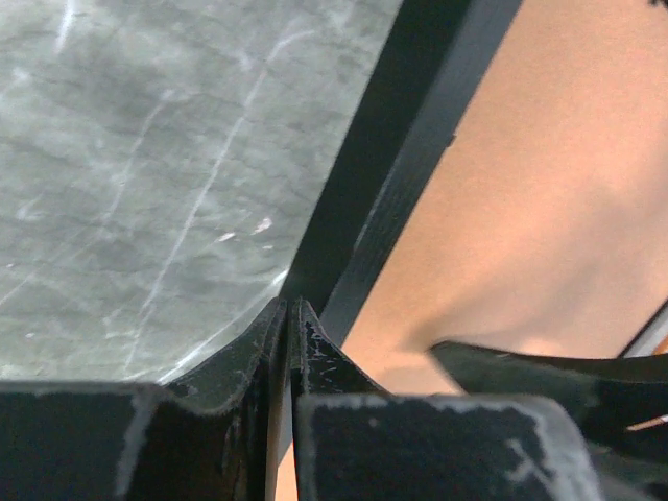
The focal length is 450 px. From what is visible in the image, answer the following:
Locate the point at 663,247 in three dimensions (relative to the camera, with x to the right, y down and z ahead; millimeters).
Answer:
(245, -2, 347)

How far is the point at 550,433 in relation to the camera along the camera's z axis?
0.033m

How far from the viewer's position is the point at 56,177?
107 mm

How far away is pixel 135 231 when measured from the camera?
126mm

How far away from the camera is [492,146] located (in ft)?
0.559

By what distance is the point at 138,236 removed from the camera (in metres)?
0.127

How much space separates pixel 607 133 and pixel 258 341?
19.3cm

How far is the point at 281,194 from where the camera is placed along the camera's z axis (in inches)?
5.81

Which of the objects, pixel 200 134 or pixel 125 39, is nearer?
pixel 125 39

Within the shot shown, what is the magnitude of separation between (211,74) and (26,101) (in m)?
0.043

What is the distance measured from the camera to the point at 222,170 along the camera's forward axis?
131 millimetres

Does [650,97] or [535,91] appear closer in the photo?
[535,91]

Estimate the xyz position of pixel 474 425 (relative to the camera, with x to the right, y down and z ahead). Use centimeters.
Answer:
(1.0, 1.3, 3.3)

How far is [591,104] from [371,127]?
112 millimetres

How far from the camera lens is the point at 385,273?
0.565 feet

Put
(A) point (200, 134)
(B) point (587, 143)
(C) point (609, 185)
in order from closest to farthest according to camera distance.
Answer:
(A) point (200, 134)
(B) point (587, 143)
(C) point (609, 185)

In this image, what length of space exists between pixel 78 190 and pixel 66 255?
0.065 feet

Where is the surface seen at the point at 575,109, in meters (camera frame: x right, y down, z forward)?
(0.098, -0.057, 0.188)

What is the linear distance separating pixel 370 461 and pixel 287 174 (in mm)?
121

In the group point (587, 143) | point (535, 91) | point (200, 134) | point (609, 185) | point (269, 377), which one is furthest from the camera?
point (609, 185)

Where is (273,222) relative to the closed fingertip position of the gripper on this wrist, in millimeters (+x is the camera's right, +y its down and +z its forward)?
(-6, -28, 4)

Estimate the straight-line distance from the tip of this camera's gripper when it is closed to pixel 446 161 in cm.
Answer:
7.4

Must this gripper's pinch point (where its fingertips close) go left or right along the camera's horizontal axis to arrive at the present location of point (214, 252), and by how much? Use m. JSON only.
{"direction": "left", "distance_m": 0.024}

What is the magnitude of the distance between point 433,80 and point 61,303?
0.406ft

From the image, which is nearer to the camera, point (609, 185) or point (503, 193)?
point (503, 193)

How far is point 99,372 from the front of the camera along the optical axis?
0.147 meters

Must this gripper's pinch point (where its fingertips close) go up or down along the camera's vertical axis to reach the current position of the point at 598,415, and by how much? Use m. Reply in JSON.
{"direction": "down", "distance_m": 0.054}
